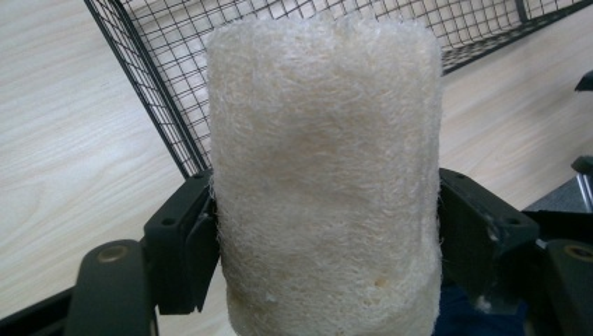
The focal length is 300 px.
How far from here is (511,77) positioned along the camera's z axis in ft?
1.061

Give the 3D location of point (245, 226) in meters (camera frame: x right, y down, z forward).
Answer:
(-0.012, 0.014, 0.073)

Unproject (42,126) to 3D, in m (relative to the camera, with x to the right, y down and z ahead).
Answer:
(-0.195, -0.032, 0.231)

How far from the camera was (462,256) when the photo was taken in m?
0.078

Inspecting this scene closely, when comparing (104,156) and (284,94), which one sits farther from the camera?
(104,156)

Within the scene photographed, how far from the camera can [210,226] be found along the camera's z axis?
7.9 centimetres

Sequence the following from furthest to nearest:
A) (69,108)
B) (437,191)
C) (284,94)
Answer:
(69,108), (437,191), (284,94)

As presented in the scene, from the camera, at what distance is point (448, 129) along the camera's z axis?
0.313 metres

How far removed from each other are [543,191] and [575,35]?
0.176 meters

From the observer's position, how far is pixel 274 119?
0.209 ft

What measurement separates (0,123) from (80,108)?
0.054 meters

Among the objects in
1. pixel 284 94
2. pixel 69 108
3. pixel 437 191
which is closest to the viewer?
pixel 284 94

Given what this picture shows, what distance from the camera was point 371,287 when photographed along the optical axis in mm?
71

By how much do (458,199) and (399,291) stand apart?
2.8 cm

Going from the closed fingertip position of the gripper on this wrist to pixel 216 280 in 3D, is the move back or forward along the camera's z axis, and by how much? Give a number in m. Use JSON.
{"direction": "forward", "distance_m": 0.163}

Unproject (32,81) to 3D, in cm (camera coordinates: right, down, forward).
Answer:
(-19.7, -6.5, 22.5)

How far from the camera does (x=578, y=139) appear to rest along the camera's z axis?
0.356m

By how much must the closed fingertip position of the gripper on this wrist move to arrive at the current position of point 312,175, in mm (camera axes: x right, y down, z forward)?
(-6, -6, -47)

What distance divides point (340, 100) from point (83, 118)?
250 mm

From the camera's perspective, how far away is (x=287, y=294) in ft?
0.240

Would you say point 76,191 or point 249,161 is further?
point 76,191

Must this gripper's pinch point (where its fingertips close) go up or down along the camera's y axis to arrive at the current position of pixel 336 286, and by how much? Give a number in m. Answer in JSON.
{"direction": "down", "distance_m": 0.020}

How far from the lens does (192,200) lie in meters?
0.077

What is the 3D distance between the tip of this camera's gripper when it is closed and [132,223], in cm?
20.8

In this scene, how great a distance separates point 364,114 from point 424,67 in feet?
0.057

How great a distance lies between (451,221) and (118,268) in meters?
0.081

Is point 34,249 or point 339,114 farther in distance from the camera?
point 34,249
